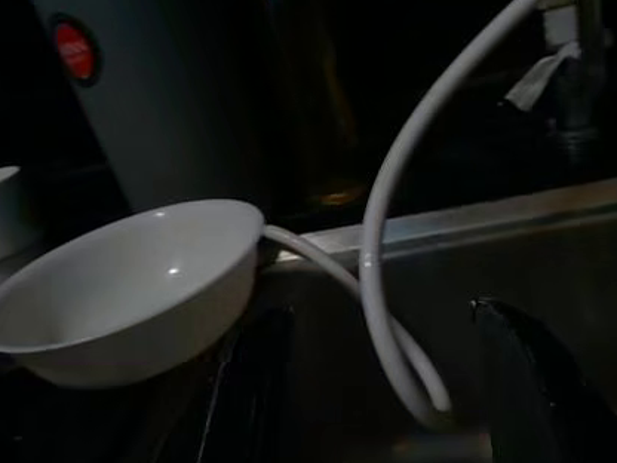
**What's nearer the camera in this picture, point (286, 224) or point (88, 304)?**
Point (88, 304)

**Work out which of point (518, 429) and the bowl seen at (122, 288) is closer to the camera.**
Point (518, 429)

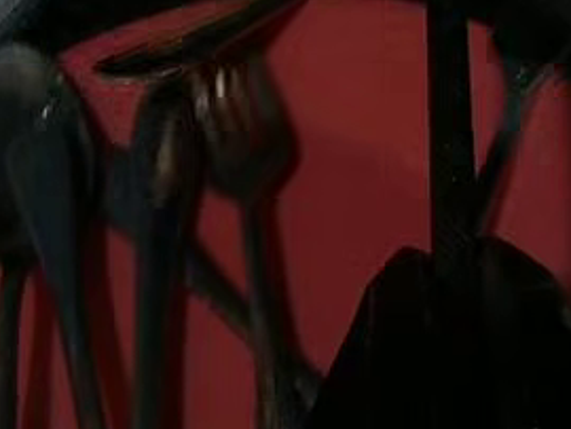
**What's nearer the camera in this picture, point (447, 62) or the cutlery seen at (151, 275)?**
Point (447, 62)

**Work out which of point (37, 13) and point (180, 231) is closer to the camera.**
Point (180, 231)

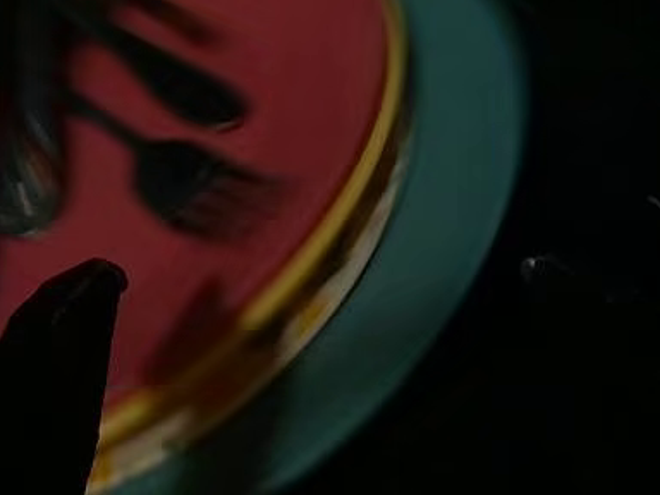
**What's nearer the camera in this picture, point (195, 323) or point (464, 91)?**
Point (195, 323)

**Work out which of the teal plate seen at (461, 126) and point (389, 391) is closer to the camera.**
Point (389, 391)

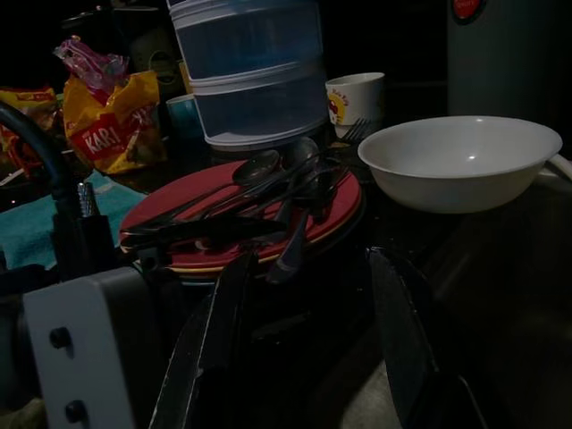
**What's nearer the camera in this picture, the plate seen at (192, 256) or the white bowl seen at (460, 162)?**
The plate

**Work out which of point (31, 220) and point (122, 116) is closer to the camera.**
Point (31, 220)

